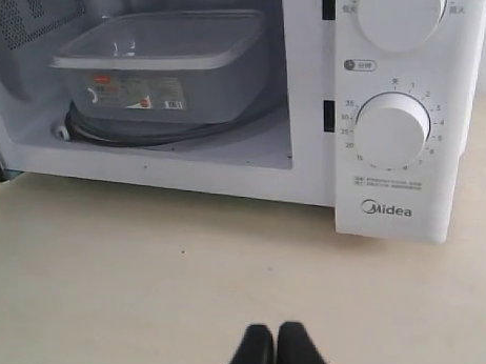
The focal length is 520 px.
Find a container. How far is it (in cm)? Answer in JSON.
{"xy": [181, 65], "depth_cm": 42.4}
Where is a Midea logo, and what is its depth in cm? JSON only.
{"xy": [370, 206], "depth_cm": 36.6}
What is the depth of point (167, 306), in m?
0.37
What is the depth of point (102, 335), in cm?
35.3
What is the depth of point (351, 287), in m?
0.37
